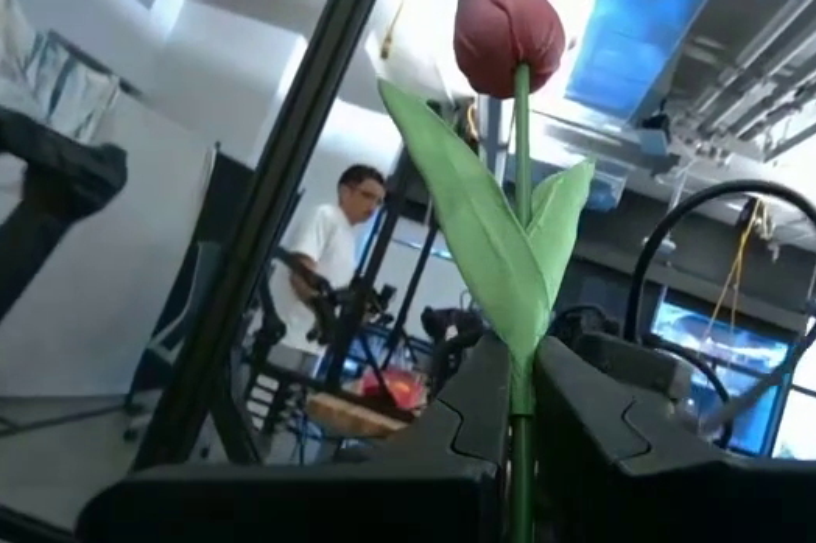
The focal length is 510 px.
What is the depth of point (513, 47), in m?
0.129
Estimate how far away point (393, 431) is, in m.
1.549
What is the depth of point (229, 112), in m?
3.349
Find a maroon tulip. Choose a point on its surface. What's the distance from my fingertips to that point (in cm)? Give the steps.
Where the fingertips would meet: pixel (529, 360), depth ≈ 10.9 cm
Maroon tulip: pixel (508, 44), depth ≈ 12.9 cm
Ahead = object depth − fingertip depth = 12.9 − 10.9 = 2.0 cm
Right of the fingertips ≈ -0.3 cm
Down from the fingertips ≈ -7.7 cm
Straight-line distance = √(ahead² + right² + down²) = √(2.0² + (-0.3)² + (-7.7)²) = 8.0 cm
